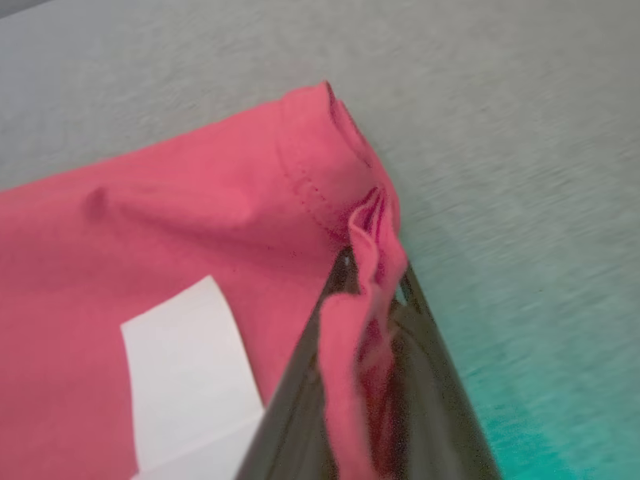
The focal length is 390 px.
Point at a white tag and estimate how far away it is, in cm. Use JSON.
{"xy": [197, 407], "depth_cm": 9.0}
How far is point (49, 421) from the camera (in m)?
0.091
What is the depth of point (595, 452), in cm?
8.9
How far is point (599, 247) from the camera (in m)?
0.115
